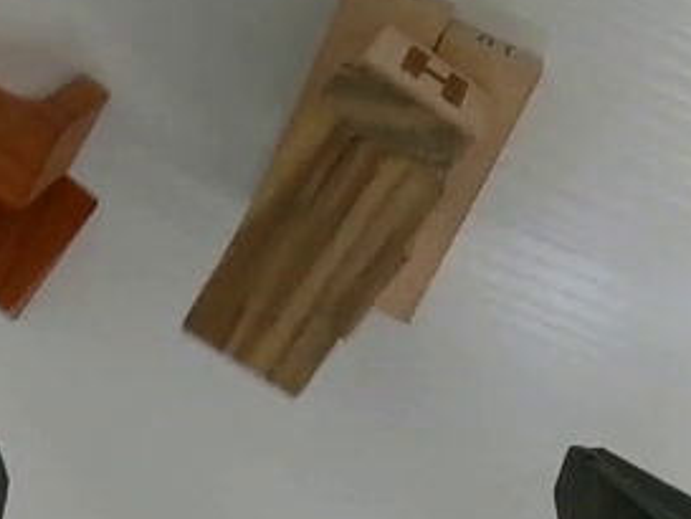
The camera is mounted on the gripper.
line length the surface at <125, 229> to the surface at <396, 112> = 12.2 centimeters
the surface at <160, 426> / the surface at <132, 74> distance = 11.7 centimeters
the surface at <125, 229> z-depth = 29.2 centimeters
